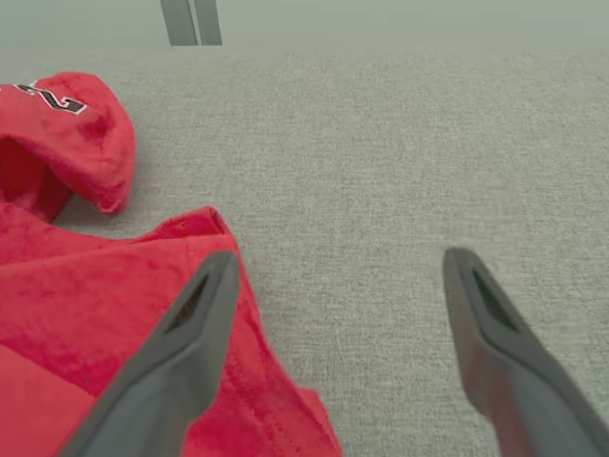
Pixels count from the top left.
1. Please estimate how far the surface at column 600, row 397 lies from the surface at column 216, row 349.
A. 30.5 centimetres
B. 14.7 centimetres
B.
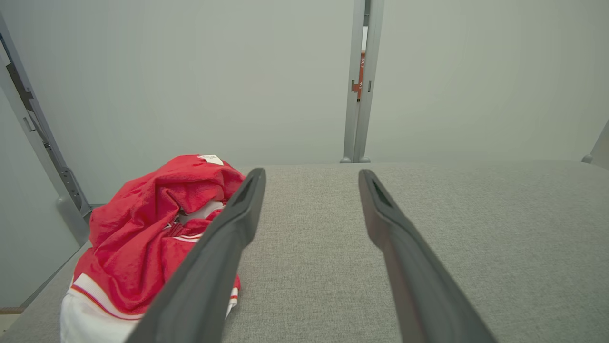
2. Please estimate how far the surface at column 232, row 157 lies from the surface at column 256, row 49.
A. 24.7 centimetres
B. 35.2 centimetres
B.
